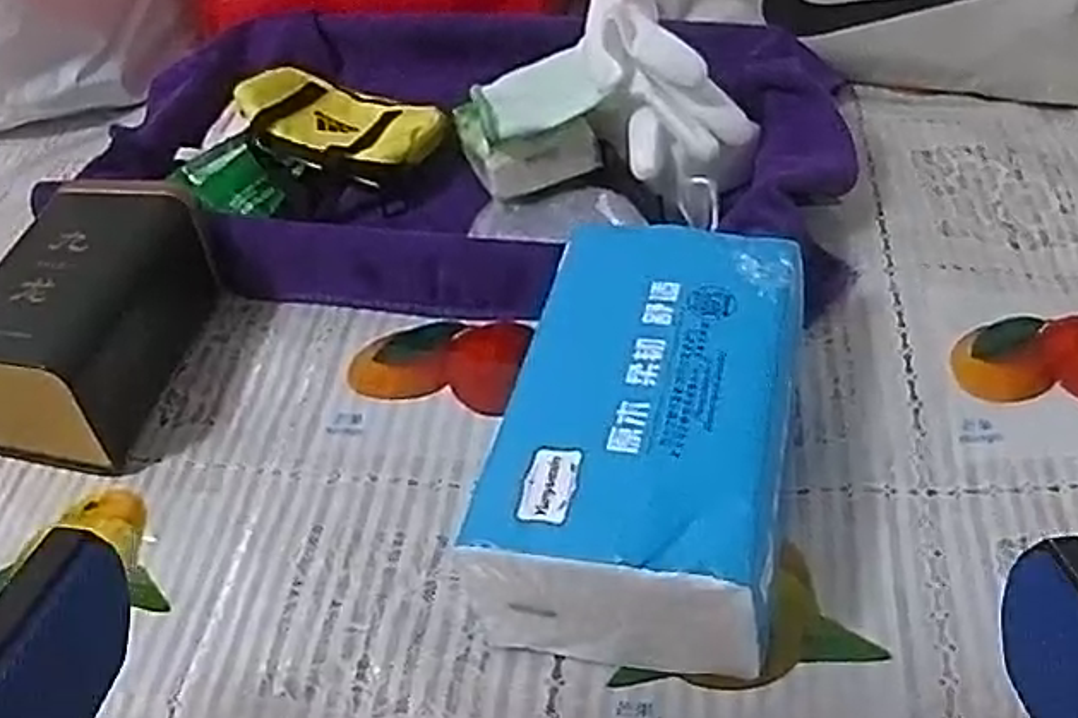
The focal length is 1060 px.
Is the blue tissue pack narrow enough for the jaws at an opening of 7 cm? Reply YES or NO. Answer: NO.
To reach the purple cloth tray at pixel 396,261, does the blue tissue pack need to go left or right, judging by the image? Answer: left
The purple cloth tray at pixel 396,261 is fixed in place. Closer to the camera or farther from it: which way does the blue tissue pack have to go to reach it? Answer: farther
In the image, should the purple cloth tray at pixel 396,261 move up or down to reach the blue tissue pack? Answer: down
